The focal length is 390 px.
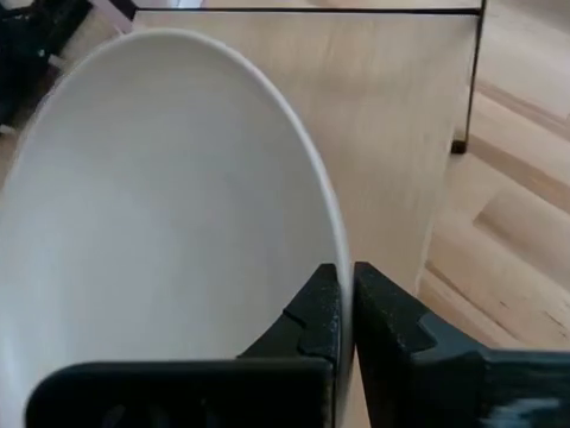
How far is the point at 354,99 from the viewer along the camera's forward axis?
17.3 centimetres

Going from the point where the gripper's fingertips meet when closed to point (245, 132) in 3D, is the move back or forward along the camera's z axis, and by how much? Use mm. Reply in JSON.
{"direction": "forward", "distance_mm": 23}

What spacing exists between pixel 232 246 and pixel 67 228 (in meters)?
0.087

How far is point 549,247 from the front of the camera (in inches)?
10.02

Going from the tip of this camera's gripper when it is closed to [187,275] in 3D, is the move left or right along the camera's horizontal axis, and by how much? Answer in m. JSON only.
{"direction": "left", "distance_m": 0.056}

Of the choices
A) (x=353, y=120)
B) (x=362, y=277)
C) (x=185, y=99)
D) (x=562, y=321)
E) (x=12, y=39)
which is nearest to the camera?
(x=362, y=277)

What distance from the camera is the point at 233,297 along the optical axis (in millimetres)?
141

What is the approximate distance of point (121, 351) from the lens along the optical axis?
161 mm

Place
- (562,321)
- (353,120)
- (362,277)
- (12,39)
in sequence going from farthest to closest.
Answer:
1. (12,39)
2. (562,321)
3. (353,120)
4. (362,277)

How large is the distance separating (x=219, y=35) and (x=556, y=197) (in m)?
0.248

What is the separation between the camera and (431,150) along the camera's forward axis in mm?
155

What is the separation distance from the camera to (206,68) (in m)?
0.135

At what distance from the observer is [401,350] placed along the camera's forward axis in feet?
0.196

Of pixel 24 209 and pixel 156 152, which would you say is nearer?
pixel 156 152

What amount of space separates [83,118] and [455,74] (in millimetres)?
159

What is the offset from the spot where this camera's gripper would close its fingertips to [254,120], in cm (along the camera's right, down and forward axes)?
(-2.7, -4.9, 1.9)

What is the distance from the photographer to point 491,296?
10.33 inches

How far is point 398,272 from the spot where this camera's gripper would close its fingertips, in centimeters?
5.1

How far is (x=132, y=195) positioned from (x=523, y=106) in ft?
0.917

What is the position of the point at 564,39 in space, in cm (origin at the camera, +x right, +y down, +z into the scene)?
(21.3, -13.3, 27.7)

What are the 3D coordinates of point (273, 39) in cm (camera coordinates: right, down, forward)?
(-0.6, -8.9, 19.7)

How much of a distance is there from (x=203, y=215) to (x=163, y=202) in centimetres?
2.2

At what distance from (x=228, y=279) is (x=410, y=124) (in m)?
0.099

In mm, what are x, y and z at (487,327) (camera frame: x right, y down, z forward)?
(142, 80, 260)

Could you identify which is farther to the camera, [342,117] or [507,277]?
[507,277]

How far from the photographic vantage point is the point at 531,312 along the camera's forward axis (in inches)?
9.89
